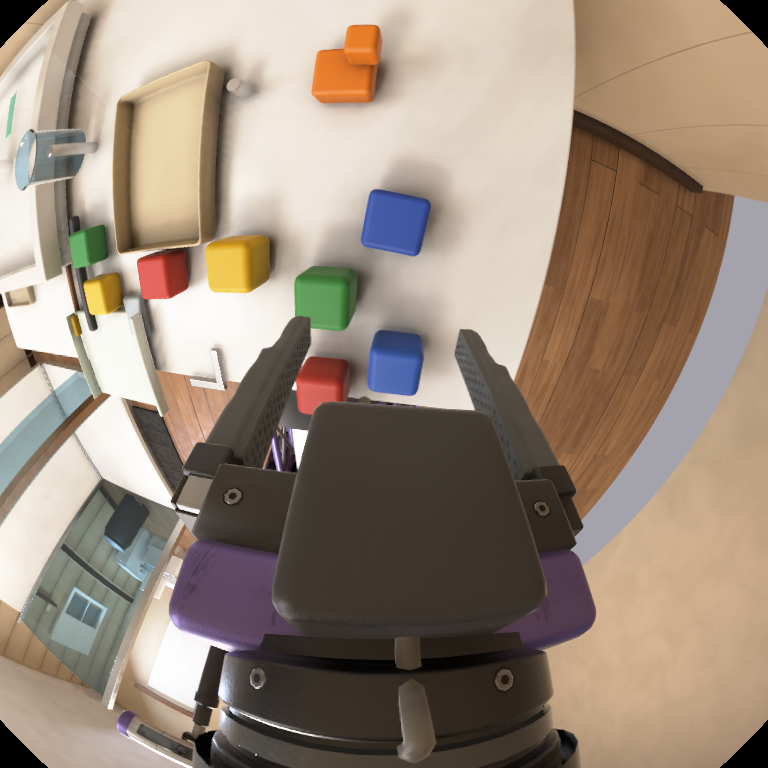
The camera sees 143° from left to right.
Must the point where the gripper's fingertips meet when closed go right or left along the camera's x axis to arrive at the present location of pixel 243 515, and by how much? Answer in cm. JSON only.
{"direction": "left", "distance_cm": 2.8}

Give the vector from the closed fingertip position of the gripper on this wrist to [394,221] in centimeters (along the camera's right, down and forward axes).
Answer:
(0.8, -10.0, 5.0)

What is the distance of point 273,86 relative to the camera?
0.582 feet

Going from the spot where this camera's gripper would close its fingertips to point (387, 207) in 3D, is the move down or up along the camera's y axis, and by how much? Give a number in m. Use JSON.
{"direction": "up", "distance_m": 0.110}

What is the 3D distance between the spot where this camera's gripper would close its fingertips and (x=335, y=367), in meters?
0.154

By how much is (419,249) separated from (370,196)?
0.192 ft

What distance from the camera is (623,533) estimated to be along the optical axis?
2041mm

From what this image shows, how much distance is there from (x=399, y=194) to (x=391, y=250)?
0.047 m

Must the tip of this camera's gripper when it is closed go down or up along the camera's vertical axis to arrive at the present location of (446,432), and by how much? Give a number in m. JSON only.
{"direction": "down", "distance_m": 0.034}

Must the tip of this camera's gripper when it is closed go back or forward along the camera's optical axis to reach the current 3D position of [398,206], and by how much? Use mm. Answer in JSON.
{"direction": "forward", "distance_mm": 44}

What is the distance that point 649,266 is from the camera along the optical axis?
0.943 metres

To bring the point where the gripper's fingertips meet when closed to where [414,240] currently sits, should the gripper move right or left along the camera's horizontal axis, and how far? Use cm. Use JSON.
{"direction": "right", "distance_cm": 2.4}

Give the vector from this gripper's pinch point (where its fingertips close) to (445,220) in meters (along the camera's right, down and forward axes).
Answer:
(0.055, -0.121, 0.080)

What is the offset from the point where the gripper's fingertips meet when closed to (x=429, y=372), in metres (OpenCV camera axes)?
(0.050, 0.014, 0.168)

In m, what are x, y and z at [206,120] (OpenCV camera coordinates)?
(-0.165, -0.245, 0.176)

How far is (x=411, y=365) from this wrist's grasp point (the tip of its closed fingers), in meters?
0.111

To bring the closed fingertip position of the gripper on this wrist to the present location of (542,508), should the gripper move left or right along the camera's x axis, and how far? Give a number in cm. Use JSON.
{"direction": "right", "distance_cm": 3.5}

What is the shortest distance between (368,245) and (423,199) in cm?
5.8

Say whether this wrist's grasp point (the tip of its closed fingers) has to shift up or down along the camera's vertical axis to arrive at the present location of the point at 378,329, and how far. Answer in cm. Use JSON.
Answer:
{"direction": "up", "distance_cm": 2.9}

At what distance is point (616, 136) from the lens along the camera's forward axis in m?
0.630
